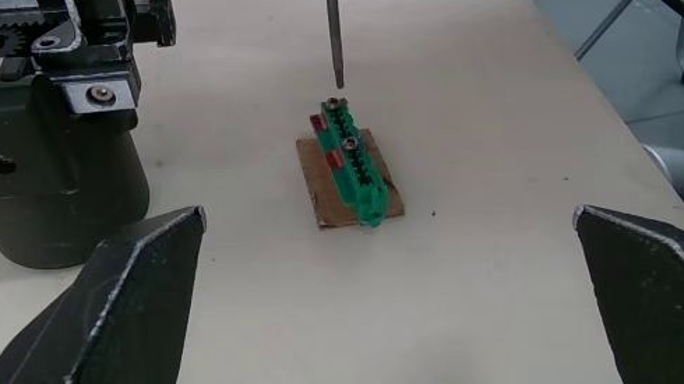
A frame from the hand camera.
Checking: how far is the green block from my camera right now?
6.4 inches
need width of the green block
0.5 inches
